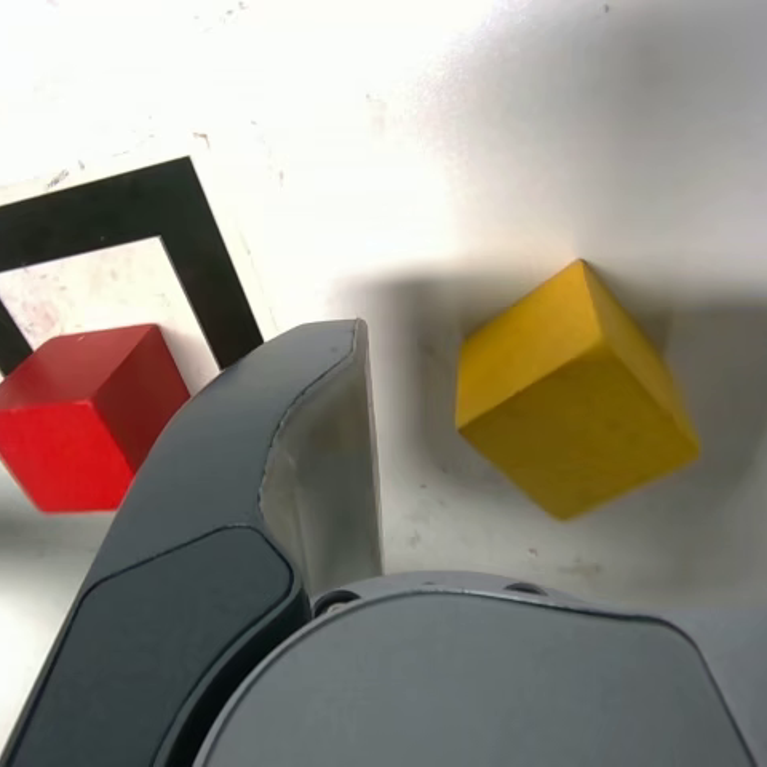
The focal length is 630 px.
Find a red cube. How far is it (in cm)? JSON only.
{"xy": [75, 409], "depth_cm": 16.1}
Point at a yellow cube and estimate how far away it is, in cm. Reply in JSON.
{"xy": [574, 392], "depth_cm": 13.6}
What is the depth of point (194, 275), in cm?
17.9
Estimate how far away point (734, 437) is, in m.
0.184
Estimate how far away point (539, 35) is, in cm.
13.3
